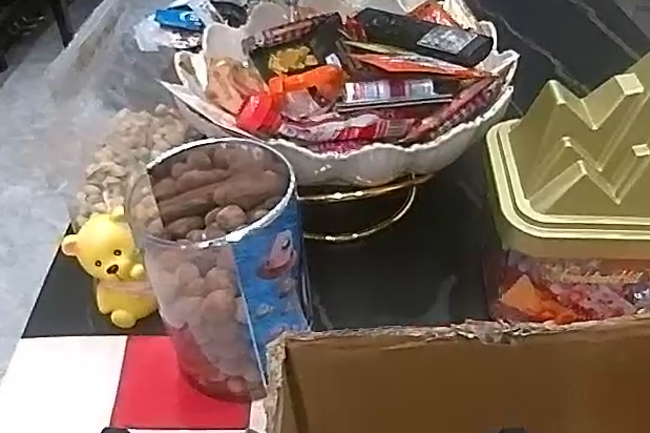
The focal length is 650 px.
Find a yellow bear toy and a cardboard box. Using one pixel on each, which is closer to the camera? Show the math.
Yellow bear toy: pixel (107, 253), depth ≈ 43.6 cm
Cardboard box: pixel (381, 424), depth ≈ 28.8 cm
Comparison: 28.8 < 43.6
Closer to the camera: cardboard box
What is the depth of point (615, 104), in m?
0.347
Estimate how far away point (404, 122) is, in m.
0.466
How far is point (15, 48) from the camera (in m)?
2.028
